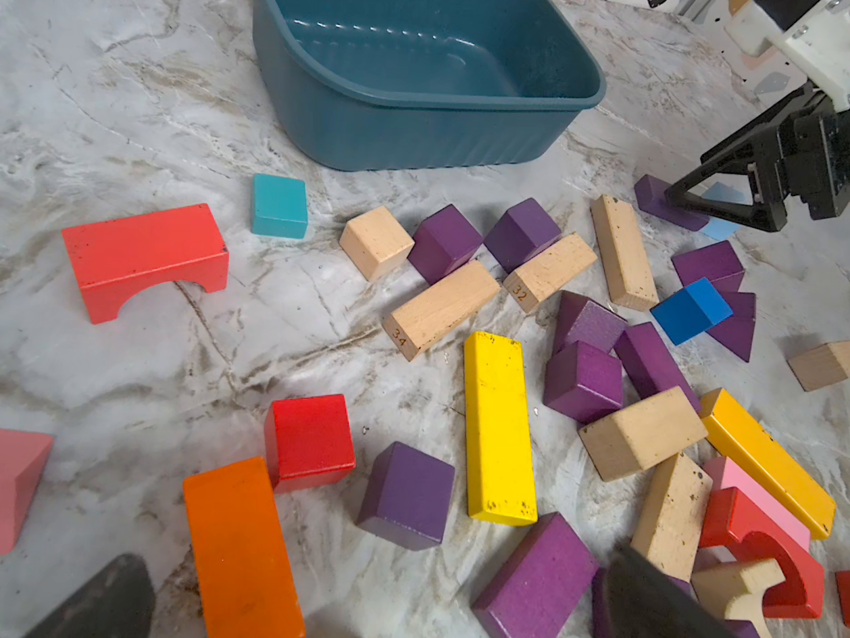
distance camera to the yellow bar at column 498, row 424: 0.22 metres
grip width for the yellow bar at column 498, row 424: 0.03 metres
camera-to-orange bar at column 240, row 561 distance: 0.15 metres
lens-to-teal storage bin at column 405, row 133 distance: 0.26 metres
